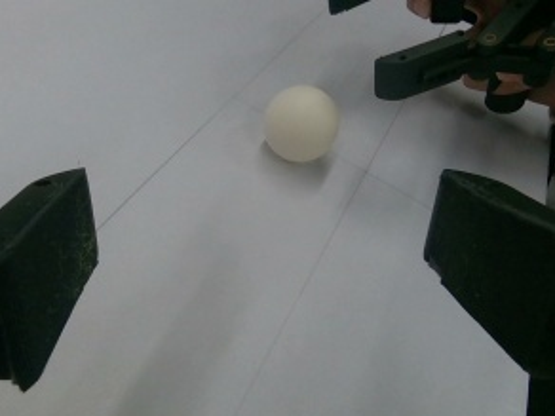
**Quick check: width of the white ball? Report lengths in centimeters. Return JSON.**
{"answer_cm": 3.7}

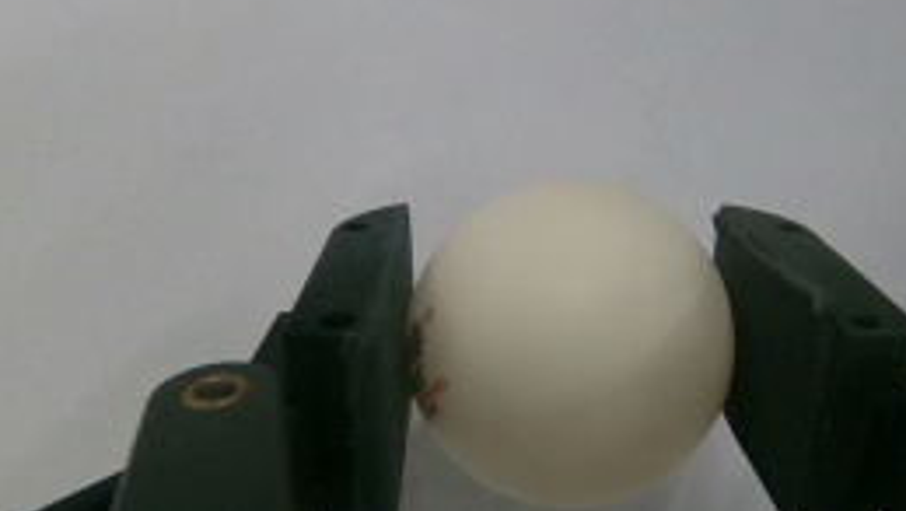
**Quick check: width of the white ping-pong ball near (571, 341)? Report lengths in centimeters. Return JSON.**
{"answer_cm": 3.8}

